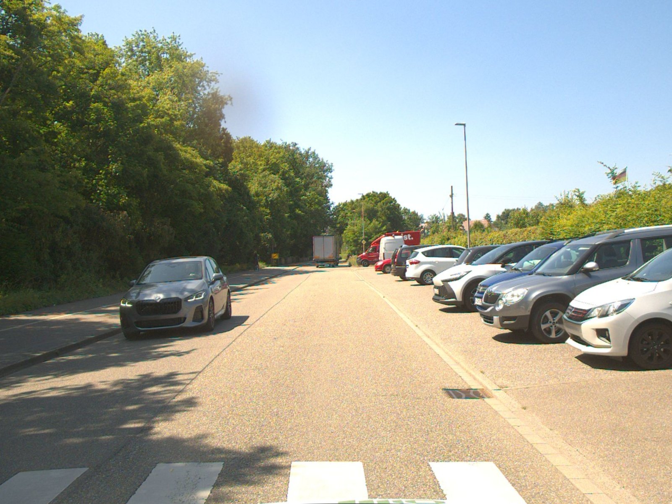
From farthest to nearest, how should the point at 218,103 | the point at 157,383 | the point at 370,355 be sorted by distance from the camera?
the point at 218,103, the point at 370,355, the point at 157,383

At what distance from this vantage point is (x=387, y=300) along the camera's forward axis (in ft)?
71.4

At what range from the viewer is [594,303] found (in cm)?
860

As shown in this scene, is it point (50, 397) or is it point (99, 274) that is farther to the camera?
point (99, 274)

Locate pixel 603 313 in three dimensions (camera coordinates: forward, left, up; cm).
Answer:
(835, -333, -73)

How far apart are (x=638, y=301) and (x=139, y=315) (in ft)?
31.0

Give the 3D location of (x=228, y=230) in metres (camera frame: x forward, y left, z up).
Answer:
(64.06, 10.13, 1.92)

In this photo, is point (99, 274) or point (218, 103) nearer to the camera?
point (99, 274)

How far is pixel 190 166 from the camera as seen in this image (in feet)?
155

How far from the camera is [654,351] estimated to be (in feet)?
26.9

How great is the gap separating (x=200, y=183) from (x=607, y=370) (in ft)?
135

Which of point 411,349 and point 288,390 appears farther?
point 411,349

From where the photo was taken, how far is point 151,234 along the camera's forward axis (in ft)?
127

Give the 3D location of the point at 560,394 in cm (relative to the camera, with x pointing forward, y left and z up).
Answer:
(722, -241, -145)

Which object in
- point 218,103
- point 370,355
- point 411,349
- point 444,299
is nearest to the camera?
point 370,355

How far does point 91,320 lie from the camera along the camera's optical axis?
1726cm

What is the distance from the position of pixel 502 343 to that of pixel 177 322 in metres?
6.51

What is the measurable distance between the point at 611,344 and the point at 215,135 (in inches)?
2107

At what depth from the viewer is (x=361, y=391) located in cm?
765

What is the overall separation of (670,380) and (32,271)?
76.5 ft

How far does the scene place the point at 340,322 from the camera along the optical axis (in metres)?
15.2

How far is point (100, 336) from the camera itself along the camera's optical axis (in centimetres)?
1436

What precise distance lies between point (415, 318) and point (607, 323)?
7760 mm
